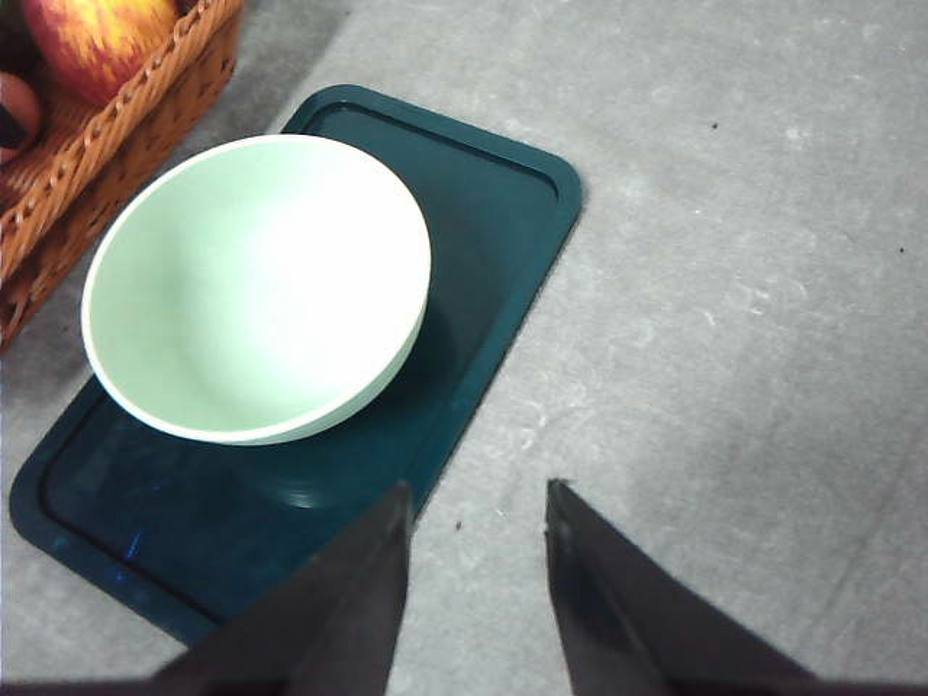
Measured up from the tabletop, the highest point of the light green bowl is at 2.4 in.
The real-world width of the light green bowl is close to 5.3 in.
